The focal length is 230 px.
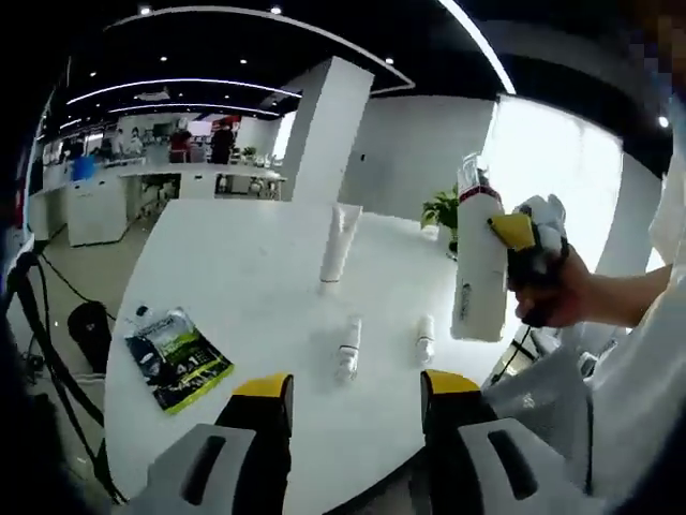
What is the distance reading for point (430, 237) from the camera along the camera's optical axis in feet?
4.646

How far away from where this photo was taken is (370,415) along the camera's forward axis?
241mm

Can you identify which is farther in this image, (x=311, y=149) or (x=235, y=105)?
(x=235, y=105)

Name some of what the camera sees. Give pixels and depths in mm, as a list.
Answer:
- white round worktop (237,268): 443 mm
- upright white tube (334,248): 426 mm
- green packet (177,356): 208 mm

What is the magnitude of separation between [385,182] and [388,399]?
135.96 inches

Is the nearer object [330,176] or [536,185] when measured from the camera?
[536,185]

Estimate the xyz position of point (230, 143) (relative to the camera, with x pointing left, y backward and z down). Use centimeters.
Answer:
(230.9, -332.5, -239.6)

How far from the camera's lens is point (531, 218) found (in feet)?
0.672

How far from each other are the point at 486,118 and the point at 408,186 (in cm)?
154.9

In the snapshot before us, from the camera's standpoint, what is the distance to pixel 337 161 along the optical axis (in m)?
2.855

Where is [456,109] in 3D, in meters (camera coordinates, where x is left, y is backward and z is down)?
(-1.441, -2.350, -2.250)

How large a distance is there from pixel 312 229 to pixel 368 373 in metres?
0.639

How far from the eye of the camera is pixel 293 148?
8.879 ft

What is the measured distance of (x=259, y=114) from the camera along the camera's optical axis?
434.1 centimetres

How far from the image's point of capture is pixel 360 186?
3.696 metres

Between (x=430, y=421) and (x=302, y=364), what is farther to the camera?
(x=302, y=364)

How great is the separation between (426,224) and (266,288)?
1115 mm

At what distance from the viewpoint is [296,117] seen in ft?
8.706
